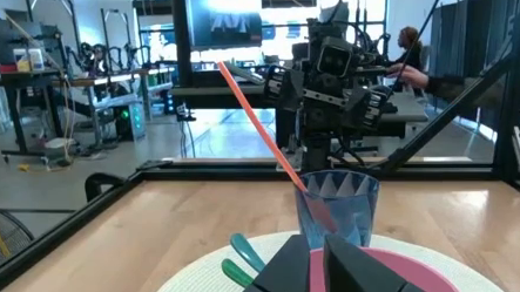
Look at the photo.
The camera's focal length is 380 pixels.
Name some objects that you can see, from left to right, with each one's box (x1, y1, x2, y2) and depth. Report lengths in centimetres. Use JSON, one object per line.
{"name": "black monitor", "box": [39, 25, 67, 68], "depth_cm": 441.2}
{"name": "blue plastic cup", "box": [295, 170, 379, 249], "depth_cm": 36.2}

